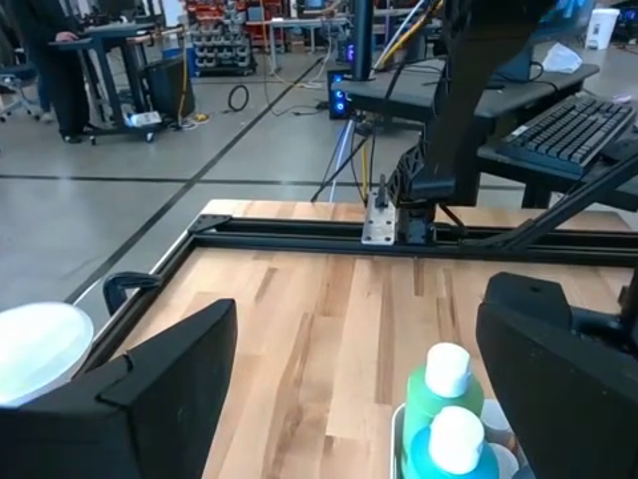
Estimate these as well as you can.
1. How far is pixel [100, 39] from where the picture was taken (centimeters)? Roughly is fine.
~354 cm.
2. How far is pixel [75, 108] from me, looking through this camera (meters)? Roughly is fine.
~3.82 m.
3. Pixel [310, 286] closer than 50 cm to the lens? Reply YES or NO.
NO.
